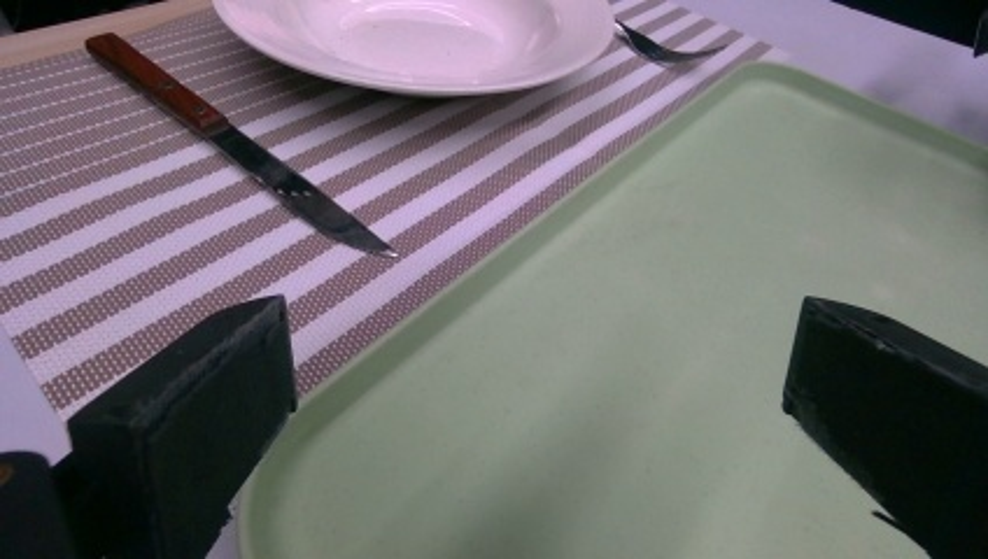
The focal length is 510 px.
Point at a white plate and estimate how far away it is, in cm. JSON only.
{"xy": [420, 47], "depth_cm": 28.6}
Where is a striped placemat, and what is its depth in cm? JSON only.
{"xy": [150, 238], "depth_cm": 18.6}
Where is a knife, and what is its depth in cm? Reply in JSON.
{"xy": [311, 203], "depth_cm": 20.4}
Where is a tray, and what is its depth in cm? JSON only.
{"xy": [558, 425], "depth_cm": 15.5}
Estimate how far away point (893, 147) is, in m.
0.29
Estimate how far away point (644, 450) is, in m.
0.15
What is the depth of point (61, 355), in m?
0.15
